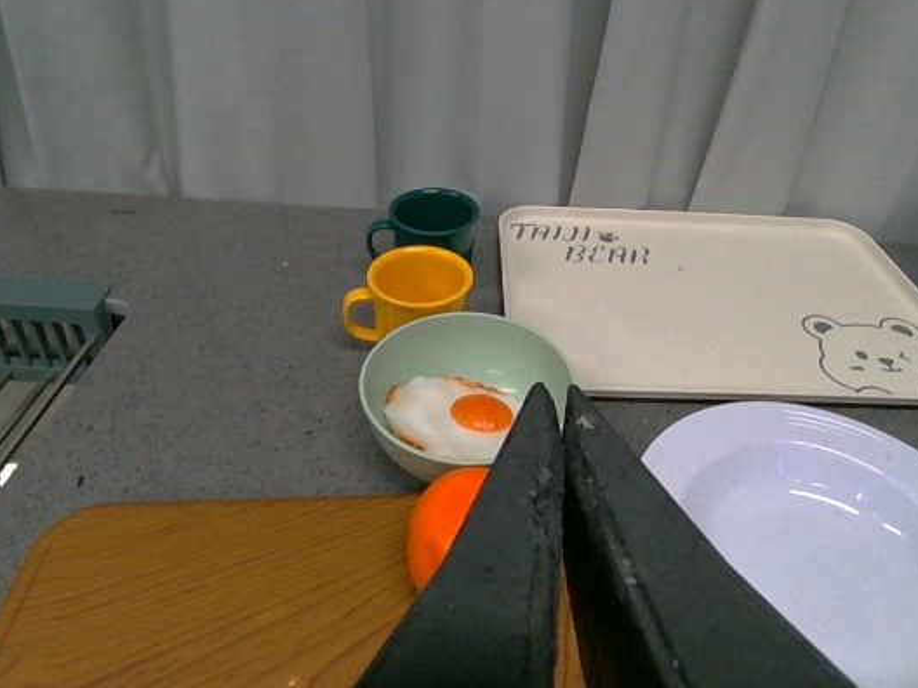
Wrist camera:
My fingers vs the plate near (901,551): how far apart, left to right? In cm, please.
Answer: 23.4cm right
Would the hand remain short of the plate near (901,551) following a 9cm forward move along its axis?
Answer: Yep
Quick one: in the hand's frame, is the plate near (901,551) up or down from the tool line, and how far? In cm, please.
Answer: 27.0cm down
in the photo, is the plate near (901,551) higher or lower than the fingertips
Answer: Lower
